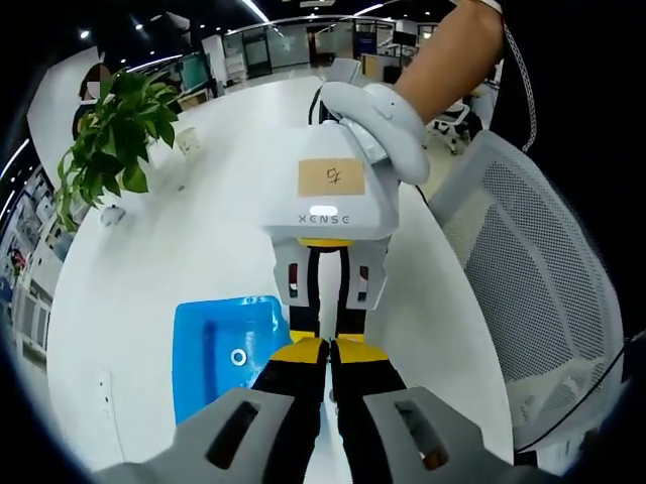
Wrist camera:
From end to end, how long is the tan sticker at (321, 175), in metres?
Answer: 0.025 m
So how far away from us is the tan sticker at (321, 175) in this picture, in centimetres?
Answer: 7.8 cm
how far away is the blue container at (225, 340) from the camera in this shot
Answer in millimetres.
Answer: 208 mm
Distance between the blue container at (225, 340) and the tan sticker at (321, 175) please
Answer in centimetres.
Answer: 22.3 cm
